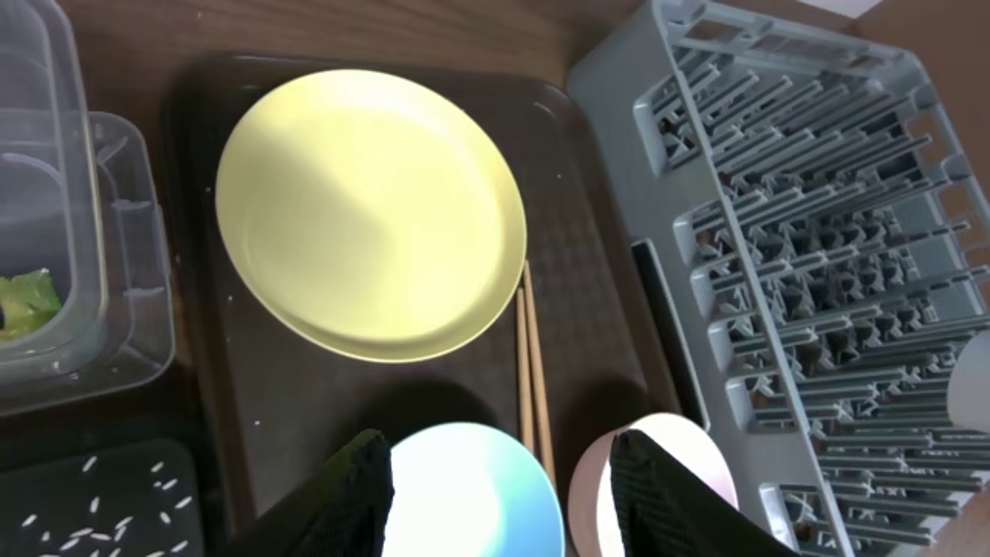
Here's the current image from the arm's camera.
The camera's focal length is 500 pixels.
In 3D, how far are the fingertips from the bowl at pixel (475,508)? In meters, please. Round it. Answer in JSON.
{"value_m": 0.22}
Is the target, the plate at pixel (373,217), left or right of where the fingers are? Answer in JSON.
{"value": "left"}
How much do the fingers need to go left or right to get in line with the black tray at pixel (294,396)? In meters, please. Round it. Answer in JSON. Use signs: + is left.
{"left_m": 0.11}
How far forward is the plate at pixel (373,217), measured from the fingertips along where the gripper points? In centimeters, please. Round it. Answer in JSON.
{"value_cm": 23}
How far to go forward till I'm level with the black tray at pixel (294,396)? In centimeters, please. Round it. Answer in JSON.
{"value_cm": 14}
